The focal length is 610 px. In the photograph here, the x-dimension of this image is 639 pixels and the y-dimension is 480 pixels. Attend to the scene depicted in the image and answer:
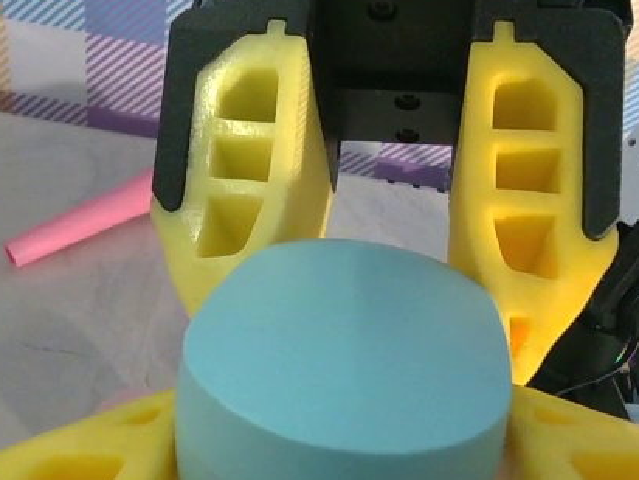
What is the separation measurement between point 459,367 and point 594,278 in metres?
0.04

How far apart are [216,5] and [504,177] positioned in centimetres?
6.2

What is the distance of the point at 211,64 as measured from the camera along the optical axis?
0.11 m

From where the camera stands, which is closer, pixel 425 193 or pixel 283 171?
pixel 283 171

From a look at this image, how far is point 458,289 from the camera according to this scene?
8.4cm

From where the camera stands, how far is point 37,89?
0.71m

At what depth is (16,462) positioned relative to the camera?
67mm

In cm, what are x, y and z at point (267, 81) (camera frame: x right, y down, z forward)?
(-1.0, -2.9, 11.1)

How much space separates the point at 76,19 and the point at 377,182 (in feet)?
1.23

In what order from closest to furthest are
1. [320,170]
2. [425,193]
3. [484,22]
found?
[484,22]
[320,170]
[425,193]

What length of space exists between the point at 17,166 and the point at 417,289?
577 millimetres

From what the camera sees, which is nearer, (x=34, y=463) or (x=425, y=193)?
(x=34, y=463)

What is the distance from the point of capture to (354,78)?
0.15m

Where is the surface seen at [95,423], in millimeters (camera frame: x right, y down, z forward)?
(-27, 22, 76)

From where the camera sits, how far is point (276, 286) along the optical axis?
0.269ft

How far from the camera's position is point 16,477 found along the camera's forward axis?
0.211ft

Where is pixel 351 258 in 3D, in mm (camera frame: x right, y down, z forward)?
(5, 3, 89)

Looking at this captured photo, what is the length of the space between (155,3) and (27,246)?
1.041ft

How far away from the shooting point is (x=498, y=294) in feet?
0.32

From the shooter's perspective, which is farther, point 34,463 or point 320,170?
point 320,170

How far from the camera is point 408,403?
6.5 centimetres

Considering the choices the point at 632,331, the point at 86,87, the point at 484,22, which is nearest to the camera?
the point at 484,22

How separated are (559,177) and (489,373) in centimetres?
4.3
